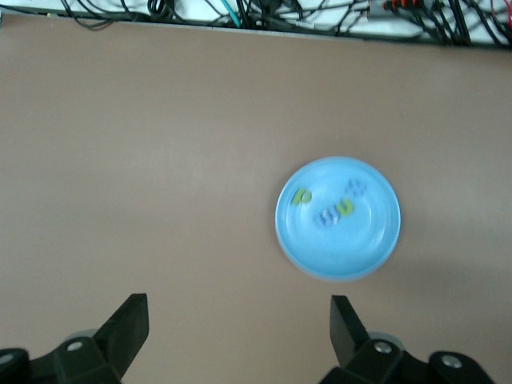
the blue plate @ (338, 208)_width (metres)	0.201
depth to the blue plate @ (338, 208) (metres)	0.525
